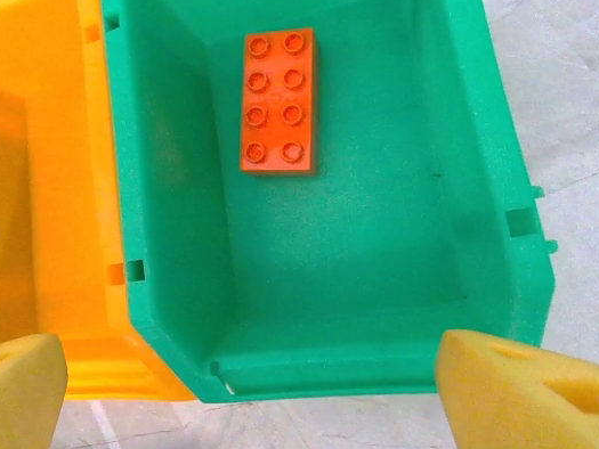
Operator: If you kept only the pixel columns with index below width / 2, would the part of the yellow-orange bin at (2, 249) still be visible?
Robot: yes
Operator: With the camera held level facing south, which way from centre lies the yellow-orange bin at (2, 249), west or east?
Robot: east
